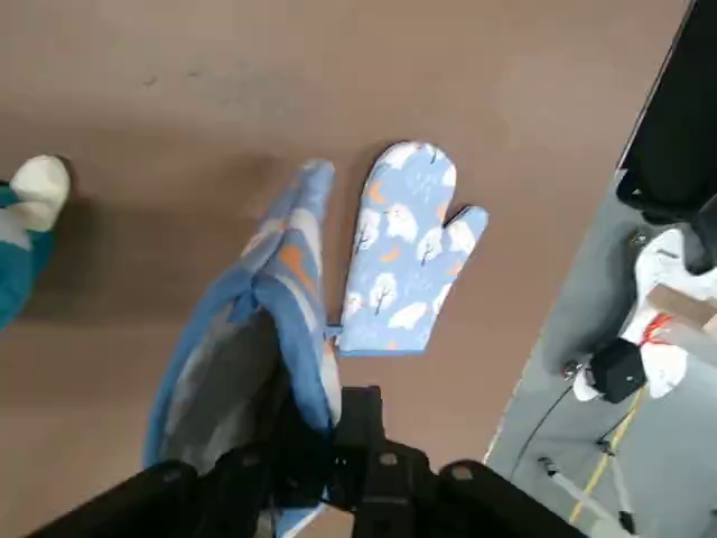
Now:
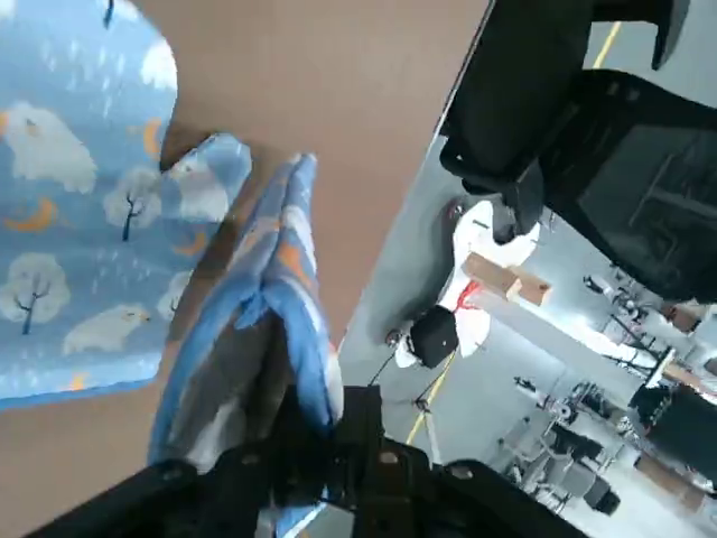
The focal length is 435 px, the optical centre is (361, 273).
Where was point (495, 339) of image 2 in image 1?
[694, 379]
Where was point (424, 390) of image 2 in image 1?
[607, 430]
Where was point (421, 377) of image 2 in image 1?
[604, 413]
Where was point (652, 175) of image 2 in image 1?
out of view
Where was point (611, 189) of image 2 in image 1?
out of view
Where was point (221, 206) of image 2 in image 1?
[470, 247]
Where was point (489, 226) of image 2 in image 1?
[678, 256]
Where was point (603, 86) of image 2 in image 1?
out of view
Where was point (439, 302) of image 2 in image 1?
[621, 334]
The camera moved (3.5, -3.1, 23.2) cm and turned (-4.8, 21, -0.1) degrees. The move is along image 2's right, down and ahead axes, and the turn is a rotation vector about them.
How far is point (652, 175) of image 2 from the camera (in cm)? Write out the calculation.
Match in image 1: out of view, so can't triangulate
Depth ≈ 109.3 cm
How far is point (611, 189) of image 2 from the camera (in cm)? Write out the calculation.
Match in image 1: out of view, so can't triangulate
Depth ≈ 110.9 cm
